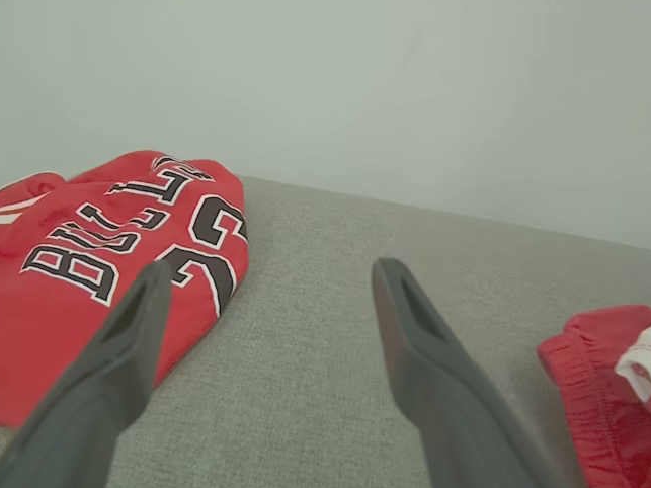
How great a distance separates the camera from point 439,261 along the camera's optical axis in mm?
369

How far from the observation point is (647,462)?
205mm

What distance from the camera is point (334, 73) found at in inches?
22.47

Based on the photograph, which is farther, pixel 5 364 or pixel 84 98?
pixel 84 98

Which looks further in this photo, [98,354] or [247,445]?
[247,445]

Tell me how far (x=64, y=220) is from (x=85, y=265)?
0.058m

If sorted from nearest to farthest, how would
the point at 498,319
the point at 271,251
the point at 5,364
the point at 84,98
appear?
the point at 5,364 → the point at 498,319 → the point at 271,251 → the point at 84,98

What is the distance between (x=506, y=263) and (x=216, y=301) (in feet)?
0.737

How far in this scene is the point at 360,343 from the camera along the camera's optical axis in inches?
10.91

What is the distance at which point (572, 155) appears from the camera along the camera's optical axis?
595 mm

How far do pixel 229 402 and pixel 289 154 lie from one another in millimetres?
430

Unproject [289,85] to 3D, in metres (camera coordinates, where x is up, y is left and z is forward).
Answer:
(0.189, 0.043, 0.580)

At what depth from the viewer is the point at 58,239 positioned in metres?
0.281

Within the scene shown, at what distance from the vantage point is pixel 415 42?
0.550 metres

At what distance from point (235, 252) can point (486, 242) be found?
21.3cm

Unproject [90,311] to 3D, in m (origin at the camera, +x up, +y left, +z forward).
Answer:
(-0.035, 0.120, 0.241)

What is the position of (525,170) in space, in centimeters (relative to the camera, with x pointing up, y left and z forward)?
(8.7, -23.3, 60.6)

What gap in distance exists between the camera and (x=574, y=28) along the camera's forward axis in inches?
21.05

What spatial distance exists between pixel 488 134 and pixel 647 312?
0.352 m

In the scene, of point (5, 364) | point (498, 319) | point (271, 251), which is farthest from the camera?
point (271, 251)

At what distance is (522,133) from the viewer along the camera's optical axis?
587 mm

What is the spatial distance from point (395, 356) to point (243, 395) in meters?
0.162

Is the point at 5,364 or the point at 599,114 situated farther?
the point at 599,114
